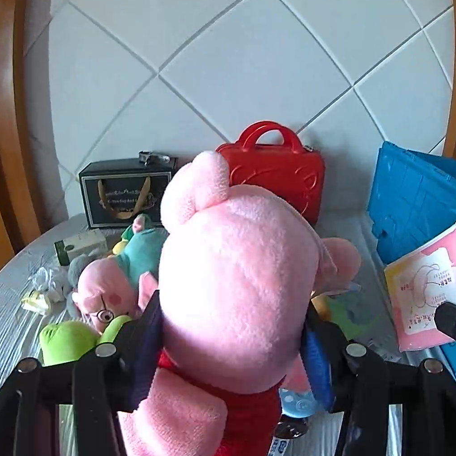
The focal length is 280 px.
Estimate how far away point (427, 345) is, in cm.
13.8
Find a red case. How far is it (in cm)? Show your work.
Pixel: (290, 168)
Opposite edges: (231, 143), (322, 187)
Apparent size = √((322 − 231)² + (187 − 143)²) = 101 px
Real size ≈ 26.2 cm
Depth = focal length × real size / apparent size = 280 × 26.2 / 101 = 72.6 cm
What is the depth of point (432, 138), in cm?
81.5
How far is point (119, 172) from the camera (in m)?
0.69
